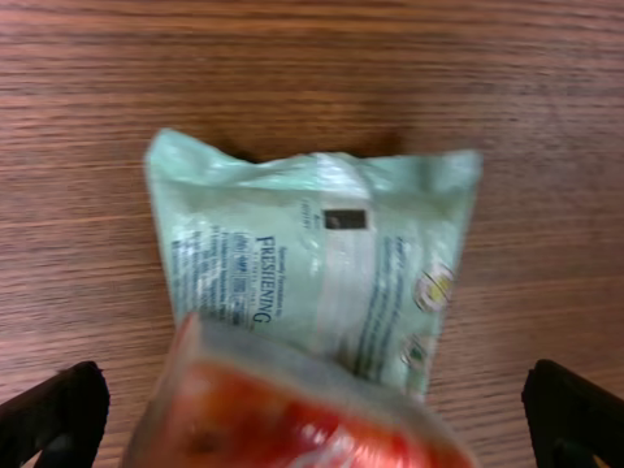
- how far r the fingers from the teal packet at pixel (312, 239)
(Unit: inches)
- That's about 1.3 in.
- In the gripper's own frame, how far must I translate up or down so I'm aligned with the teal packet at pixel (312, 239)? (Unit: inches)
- Go 1.1 in up.
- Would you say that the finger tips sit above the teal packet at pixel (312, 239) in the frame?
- No.
